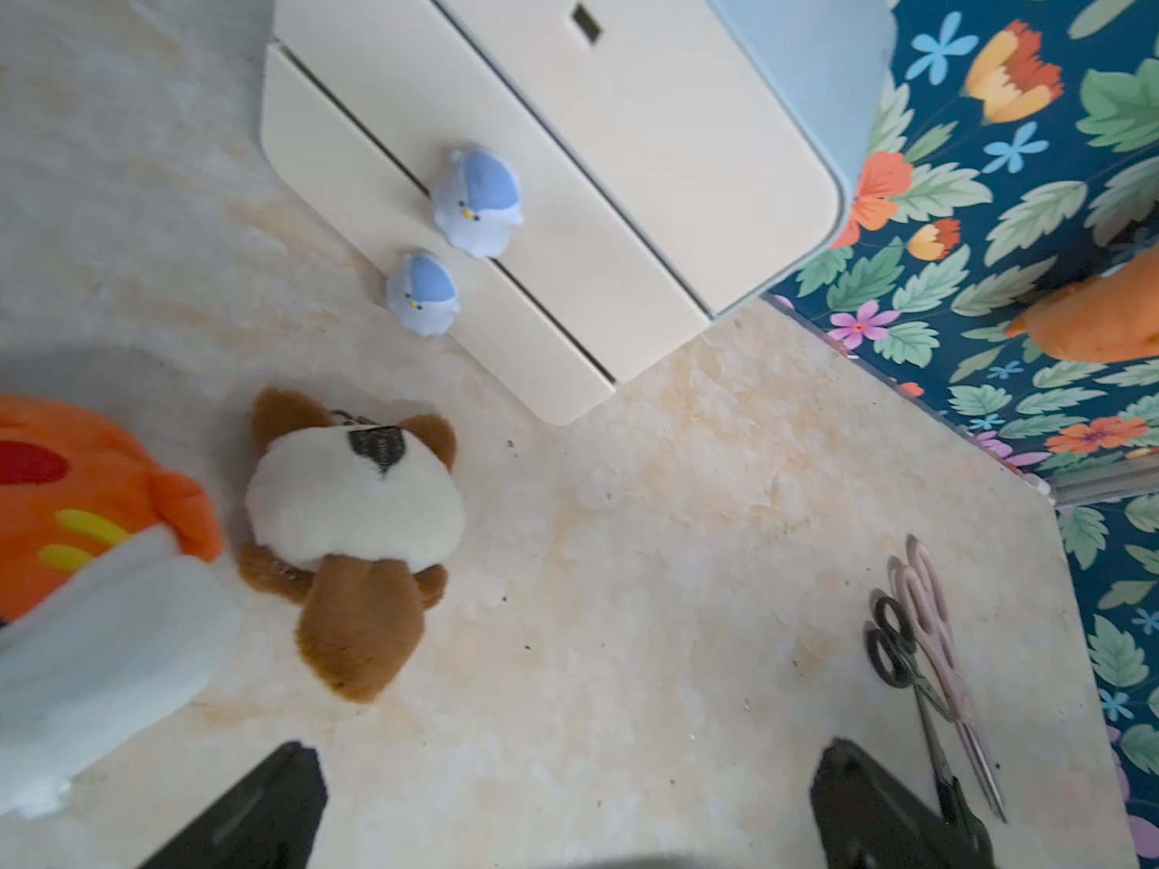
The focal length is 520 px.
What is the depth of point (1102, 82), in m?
0.303
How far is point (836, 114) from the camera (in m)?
0.146
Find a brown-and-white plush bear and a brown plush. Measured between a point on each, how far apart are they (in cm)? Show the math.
Brown-and-white plush bear: at (354, 501), depth ≈ 17.5 cm
Brown plush: at (364, 601), depth ≈ 17.0 cm
Gap in the image plane ≈ 3.1 cm
Depth gap = 17.5 − 17.0 = 0.5 cm
Total distance = √(gap in the image plane² + depth gap²) = √(3.1² + 0.5²) = 3.1 cm
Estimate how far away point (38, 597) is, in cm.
11.3
